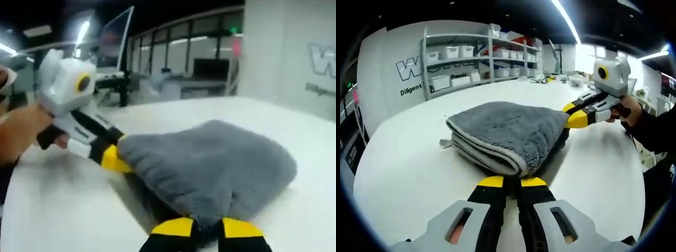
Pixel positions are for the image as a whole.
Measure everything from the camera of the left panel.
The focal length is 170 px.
<question>Can you tell if the surface at (x=282, y=170) is more than 0.3 metres away from the camera?</question>
<answer>nope</answer>
<question>Out of the surface at (x=97, y=188) and the surface at (x=301, y=23), which one is the farther away?</question>
<answer>surface at (x=301, y=23)</answer>
<question>The surface at (x=282, y=170) and the surface at (x=259, y=71): distance in meters? Digits only.</question>
<answer>2.63</answer>
